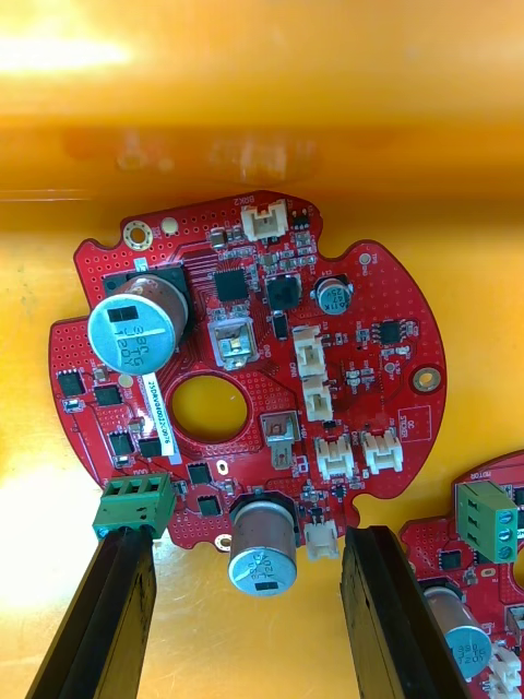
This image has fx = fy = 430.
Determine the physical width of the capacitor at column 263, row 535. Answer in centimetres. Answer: 1.6 centimetres
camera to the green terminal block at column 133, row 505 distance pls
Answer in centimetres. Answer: 10.3 centimetres
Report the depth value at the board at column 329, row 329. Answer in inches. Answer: 4.0 inches
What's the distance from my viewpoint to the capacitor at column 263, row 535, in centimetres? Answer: 10.3 centimetres
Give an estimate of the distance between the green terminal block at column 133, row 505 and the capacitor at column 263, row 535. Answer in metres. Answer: 0.032 metres
